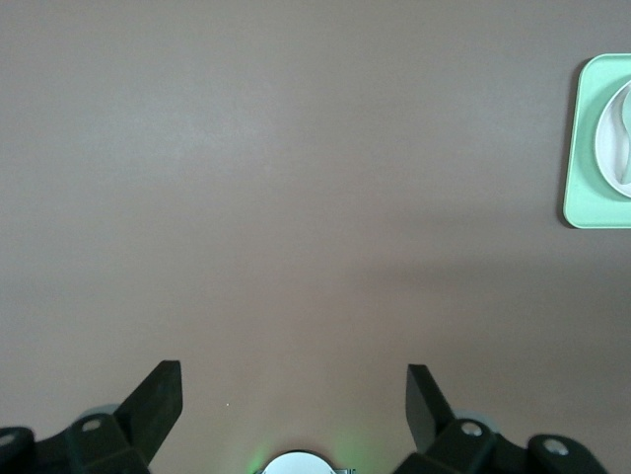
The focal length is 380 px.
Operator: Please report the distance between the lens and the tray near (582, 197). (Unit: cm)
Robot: The depth is 61.7 cm.
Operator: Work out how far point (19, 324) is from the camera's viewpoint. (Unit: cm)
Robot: About 67.2 cm.
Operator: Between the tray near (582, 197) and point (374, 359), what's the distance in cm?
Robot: Close to 43.8 cm.
